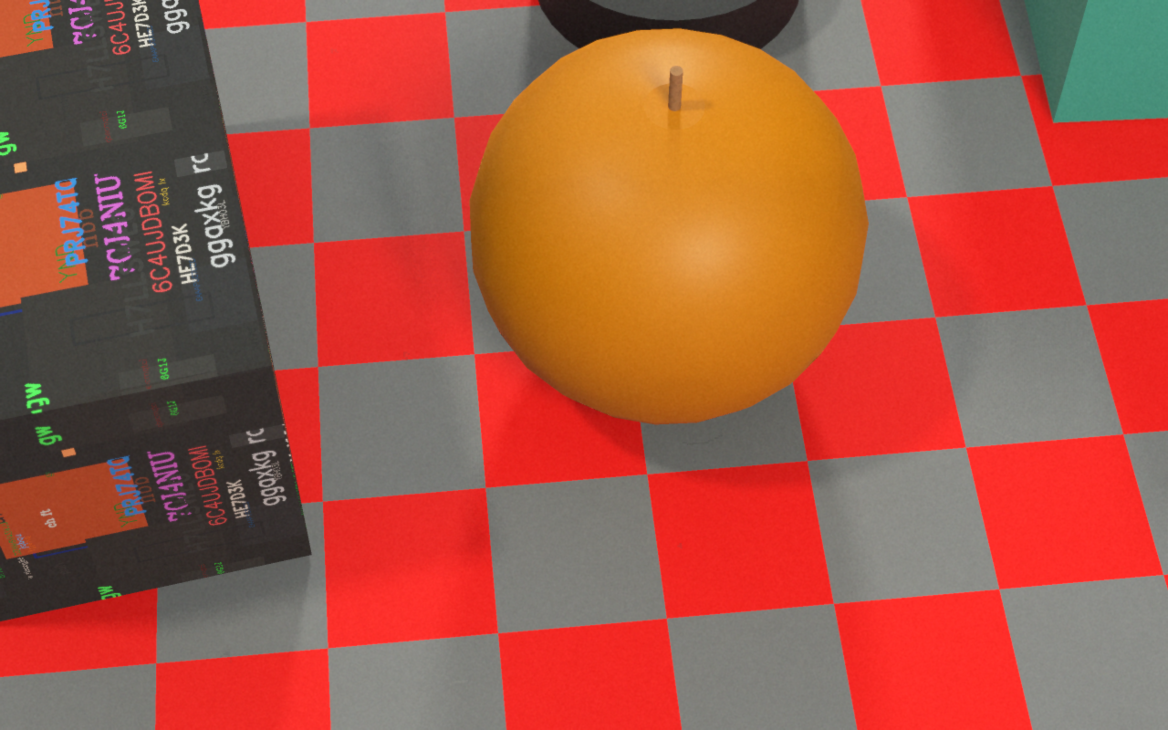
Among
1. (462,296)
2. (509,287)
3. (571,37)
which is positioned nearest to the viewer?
(509,287)

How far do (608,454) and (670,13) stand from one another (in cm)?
11.3

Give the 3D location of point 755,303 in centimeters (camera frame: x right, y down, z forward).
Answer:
(3.3, -1.2, 40.8)

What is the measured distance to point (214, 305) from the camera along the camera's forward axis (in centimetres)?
38.9

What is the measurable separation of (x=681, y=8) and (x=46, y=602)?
201 millimetres

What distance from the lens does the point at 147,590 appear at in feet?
1.43

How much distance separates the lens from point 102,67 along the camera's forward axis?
1.383 feet

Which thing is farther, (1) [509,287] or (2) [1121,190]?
(2) [1121,190]

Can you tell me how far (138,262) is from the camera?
394mm

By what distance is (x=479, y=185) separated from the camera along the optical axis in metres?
0.43

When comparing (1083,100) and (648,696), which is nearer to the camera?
(648,696)

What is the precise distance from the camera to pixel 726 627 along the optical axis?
43.2 centimetres

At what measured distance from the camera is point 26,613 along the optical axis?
0.43 m

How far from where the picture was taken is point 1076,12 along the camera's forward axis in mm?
483

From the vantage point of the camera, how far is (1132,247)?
0.49 m

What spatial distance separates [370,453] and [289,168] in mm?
82

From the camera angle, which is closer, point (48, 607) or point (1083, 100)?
point (48, 607)

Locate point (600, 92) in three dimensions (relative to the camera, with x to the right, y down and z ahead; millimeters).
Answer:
(3, -53, 415)

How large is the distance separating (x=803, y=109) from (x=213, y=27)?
174 mm

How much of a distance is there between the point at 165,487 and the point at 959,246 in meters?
0.19

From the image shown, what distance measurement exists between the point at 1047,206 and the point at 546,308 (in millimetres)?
142

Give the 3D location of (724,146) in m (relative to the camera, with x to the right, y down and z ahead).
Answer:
(0.027, -0.042, 0.407)

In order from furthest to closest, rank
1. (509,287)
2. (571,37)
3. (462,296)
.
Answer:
(571,37), (462,296), (509,287)
